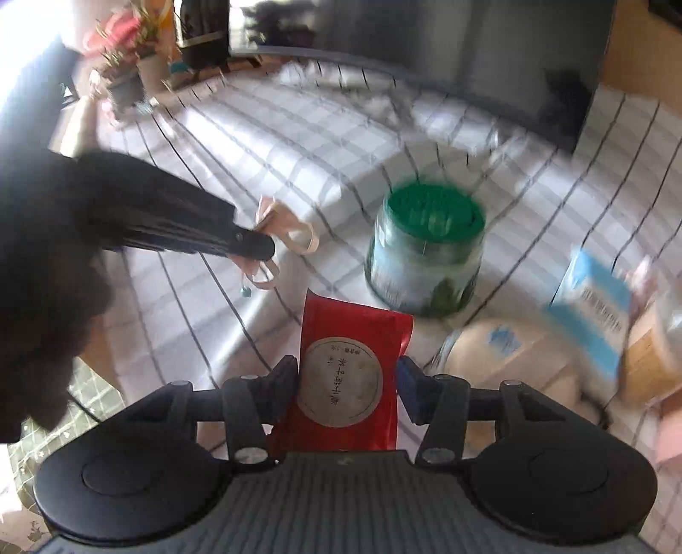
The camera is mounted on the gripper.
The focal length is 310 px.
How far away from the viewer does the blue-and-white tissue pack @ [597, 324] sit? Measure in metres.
approx. 0.17 m
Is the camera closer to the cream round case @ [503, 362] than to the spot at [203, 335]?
yes
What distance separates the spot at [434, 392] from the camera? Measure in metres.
approx. 0.09 m
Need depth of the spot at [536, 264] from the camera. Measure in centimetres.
approx. 26 cm
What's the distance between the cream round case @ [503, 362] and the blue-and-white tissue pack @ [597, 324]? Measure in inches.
approx. 4 in
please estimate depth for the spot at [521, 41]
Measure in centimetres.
approx. 20 cm
